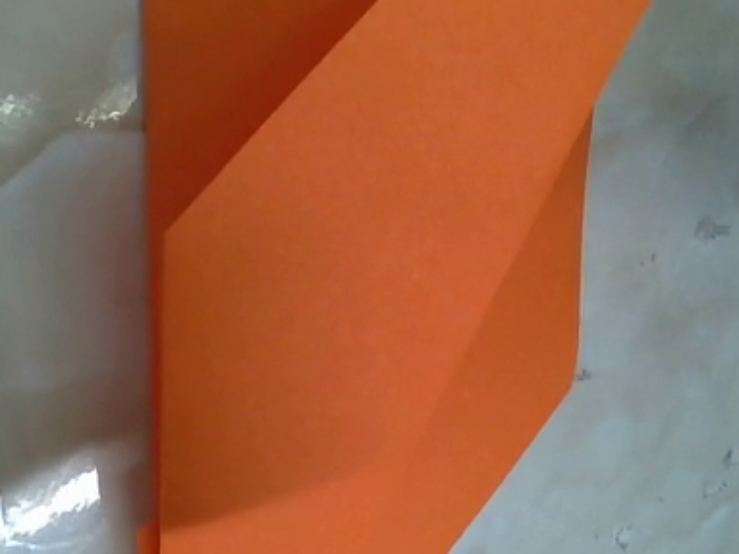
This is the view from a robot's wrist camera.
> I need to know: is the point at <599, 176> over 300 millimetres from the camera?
no
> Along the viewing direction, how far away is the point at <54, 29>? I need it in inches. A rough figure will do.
4 inches
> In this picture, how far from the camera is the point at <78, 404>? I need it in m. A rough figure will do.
0.11 metres
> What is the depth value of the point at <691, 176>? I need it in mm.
184 millimetres
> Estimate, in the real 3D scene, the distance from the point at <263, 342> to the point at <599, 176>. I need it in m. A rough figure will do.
0.08 metres
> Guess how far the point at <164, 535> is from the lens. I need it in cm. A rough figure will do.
12 centimetres
